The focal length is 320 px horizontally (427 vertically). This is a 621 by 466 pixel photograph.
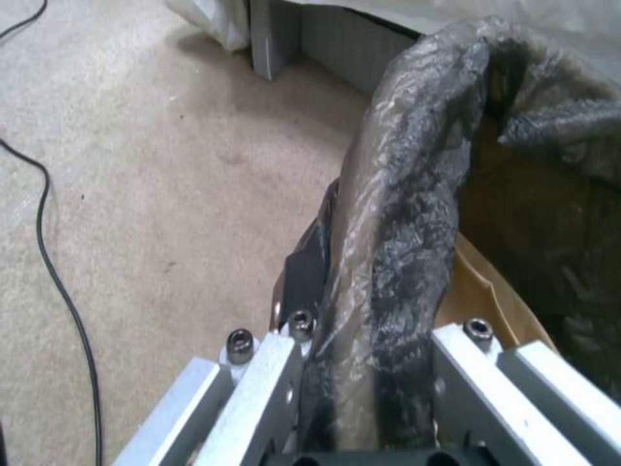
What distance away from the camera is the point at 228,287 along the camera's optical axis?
47.0 cm

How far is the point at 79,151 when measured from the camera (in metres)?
0.572

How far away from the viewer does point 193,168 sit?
577mm

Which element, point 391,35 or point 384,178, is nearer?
point 384,178

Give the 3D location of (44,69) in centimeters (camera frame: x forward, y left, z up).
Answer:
(67.7, 58.0, 27.6)

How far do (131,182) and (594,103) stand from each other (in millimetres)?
603

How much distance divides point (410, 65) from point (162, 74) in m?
0.729

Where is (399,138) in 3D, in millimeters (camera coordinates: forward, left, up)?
(109, -31, 26)

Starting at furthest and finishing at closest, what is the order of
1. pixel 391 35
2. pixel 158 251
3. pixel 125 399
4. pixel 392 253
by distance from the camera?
pixel 391 35 → pixel 158 251 → pixel 125 399 → pixel 392 253

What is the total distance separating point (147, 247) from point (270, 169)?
231mm

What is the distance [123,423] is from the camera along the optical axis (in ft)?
1.228

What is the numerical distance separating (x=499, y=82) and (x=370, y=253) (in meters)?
0.092

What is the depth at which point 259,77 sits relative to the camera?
0.730 meters

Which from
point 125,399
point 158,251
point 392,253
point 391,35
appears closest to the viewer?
point 392,253

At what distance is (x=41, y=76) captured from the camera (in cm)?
66.5

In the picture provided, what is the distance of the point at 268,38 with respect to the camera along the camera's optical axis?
26.46 inches

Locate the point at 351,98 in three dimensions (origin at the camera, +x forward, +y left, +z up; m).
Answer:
(0.718, -0.094, 0.239)

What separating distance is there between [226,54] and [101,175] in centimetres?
37.1

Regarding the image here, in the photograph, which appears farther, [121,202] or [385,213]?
[121,202]

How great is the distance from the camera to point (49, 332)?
0.416 metres

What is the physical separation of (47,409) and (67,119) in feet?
1.426

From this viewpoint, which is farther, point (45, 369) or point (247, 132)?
point (247, 132)

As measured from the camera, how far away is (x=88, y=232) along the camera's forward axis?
0.495 meters
